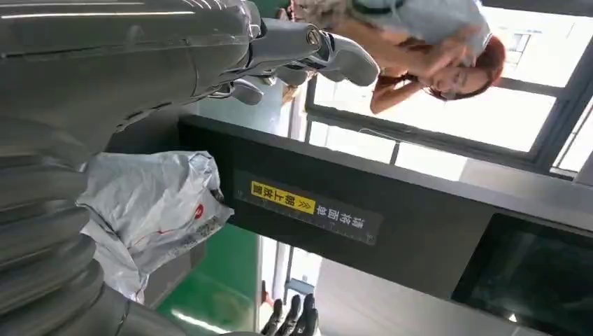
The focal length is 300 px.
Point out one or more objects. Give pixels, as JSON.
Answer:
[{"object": "person", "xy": [419, 42]}, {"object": "parcel", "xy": [147, 211]}]

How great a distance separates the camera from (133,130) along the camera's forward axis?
0.329 meters
